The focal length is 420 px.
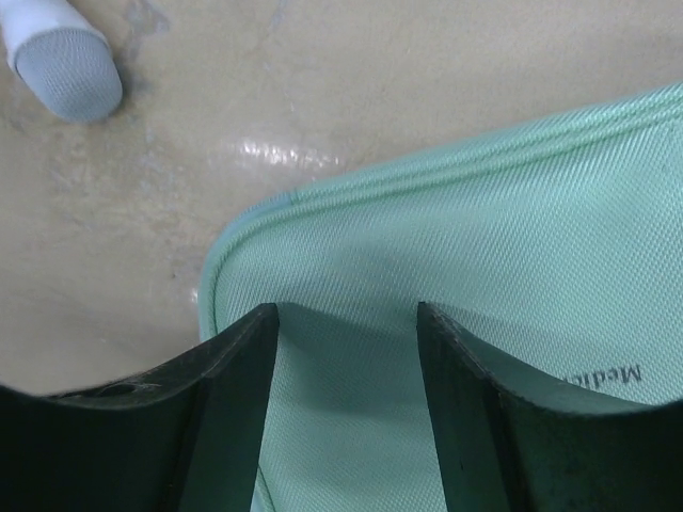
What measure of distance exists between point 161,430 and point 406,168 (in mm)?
114

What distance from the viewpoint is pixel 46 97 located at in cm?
21.7

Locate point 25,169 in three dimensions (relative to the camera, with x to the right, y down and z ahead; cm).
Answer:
(-21.0, -6.1, 26.8)

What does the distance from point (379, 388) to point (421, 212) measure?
0.067m

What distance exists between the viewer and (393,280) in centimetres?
15.2

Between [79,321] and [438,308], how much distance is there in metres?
0.253

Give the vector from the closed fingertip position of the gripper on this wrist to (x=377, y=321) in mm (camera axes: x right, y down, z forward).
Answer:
(11, 4, 5)

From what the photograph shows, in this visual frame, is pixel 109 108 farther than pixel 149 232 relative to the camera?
No

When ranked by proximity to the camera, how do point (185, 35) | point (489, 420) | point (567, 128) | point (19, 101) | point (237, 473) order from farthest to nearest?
1. point (19, 101)
2. point (185, 35)
3. point (567, 128)
4. point (237, 473)
5. point (489, 420)

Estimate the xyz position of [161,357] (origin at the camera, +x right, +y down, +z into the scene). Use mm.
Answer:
(-122, 62, 271)

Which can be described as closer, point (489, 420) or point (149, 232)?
point (489, 420)

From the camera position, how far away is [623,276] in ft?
0.460

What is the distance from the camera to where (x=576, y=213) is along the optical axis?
0.139m

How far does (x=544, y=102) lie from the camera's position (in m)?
0.218

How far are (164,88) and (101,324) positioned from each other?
0.157 metres

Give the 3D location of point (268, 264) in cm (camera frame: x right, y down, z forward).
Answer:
(-3.1, 0.0, 15.8)

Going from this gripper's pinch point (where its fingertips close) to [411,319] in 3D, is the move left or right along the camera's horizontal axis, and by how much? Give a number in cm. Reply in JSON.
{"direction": "right", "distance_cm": 2.4}

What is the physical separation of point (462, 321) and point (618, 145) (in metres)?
0.077

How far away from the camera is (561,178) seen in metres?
0.138

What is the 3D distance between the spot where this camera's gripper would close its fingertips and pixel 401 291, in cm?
2.2

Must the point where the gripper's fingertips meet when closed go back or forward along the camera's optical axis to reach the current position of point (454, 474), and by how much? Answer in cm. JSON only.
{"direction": "back", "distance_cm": 5.1}

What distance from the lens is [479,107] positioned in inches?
8.78

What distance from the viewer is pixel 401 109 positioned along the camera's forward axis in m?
0.229

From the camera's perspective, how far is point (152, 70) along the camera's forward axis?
0.811 feet

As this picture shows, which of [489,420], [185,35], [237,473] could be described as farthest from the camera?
[185,35]

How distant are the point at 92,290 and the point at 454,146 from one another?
248 mm

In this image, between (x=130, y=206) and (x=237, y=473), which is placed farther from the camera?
(x=130, y=206)
